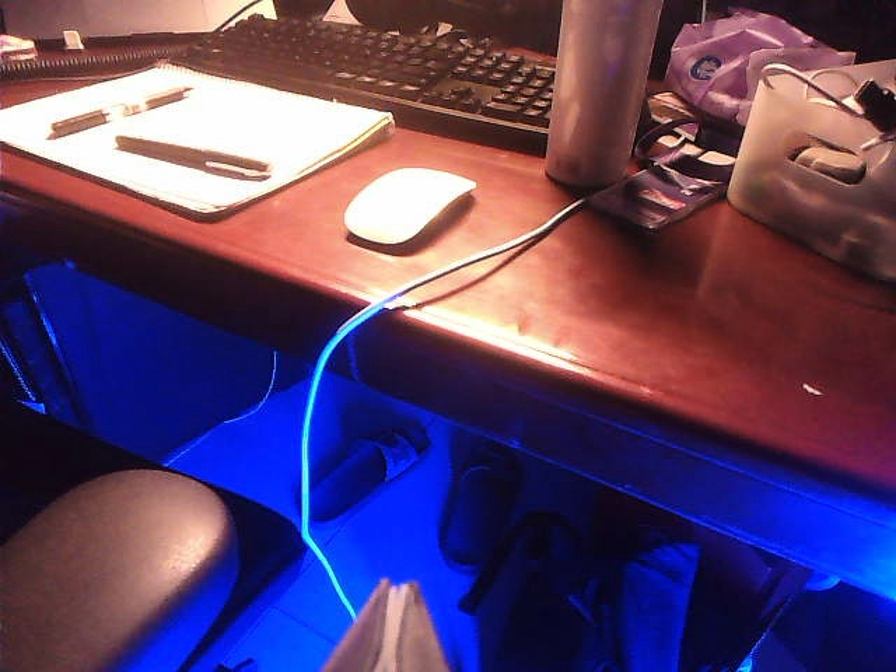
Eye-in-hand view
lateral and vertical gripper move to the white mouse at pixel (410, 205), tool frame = left 0.027 meters and down 0.049 meters
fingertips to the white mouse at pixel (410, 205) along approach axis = 0.351 meters
